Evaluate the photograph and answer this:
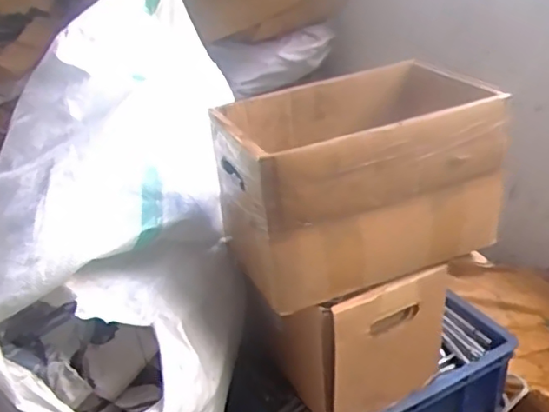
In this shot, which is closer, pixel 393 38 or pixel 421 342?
pixel 421 342

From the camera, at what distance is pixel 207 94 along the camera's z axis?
1092mm

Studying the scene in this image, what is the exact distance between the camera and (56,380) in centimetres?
68.1

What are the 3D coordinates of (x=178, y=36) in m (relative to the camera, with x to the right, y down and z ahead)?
(-0.175, -0.309, 1.075)

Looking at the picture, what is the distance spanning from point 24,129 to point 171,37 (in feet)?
1.044

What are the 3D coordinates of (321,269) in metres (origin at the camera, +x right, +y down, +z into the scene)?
(0.053, 0.071, 0.668)

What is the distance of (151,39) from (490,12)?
0.643 meters

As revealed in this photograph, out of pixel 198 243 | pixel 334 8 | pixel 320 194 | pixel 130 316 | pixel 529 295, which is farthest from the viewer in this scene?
pixel 334 8

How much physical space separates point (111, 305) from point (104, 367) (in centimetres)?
13.0

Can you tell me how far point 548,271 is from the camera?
3.967 ft

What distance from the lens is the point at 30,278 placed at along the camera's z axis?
639mm

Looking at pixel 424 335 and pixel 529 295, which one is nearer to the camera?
pixel 424 335

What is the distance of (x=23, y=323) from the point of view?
72.0 cm

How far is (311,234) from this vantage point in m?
0.635

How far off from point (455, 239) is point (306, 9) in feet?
2.646

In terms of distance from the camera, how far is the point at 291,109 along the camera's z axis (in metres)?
0.770

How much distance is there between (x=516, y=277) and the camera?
120.0 centimetres

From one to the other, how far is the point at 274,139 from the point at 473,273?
2.048 feet

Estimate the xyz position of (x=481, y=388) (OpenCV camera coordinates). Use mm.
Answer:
(306, 270, 891)

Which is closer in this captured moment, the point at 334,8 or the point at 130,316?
the point at 130,316

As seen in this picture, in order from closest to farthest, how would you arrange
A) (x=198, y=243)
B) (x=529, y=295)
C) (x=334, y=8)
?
(x=198, y=243) → (x=529, y=295) → (x=334, y=8)

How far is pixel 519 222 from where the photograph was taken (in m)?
1.294

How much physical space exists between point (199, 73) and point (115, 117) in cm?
32.4
